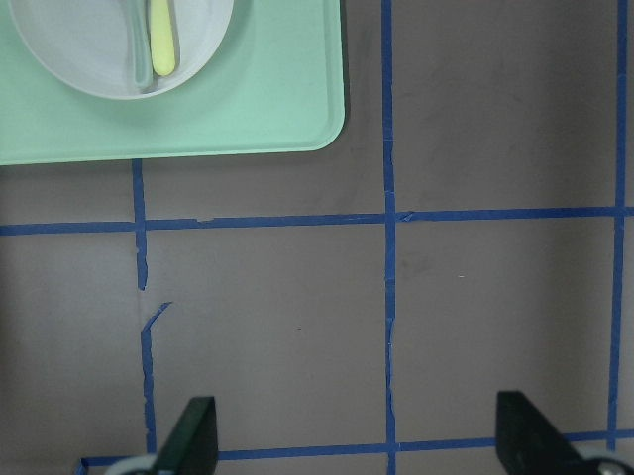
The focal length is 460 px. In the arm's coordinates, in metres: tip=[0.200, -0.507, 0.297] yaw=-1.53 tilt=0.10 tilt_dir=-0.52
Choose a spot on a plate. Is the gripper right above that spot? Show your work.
Plate: pixel (77, 39)
Spot straight below the gripper: (317, 292)
Gap right in the image ~ -0.218 m
Gap up in the image ~ 0.246 m
Image right, in the arm's axes = (cos(yaw), sin(yaw)) = (cos(-1.53), sin(-1.53)) = (0.041, -0.999)
Image up, in the arm's axes = (-sin(yaw), cos(yaw)) = (0.999, 0.041)
Move = gap right * image right + gap up * image up = -0.218 * (0.041, -0.999) + 0.246 * (0.999, 0.041) = (0.237, 0.228) m
Target = tip + move = (0.200, -0.507) + (0.237, 0.228) = (0.437, -0.279) m
Distance to move = sqrt(0.237**2 + 0.228**2) = 0.329 m
Lined up (within 0.02 m)? 0.329 >= 0.02, so no
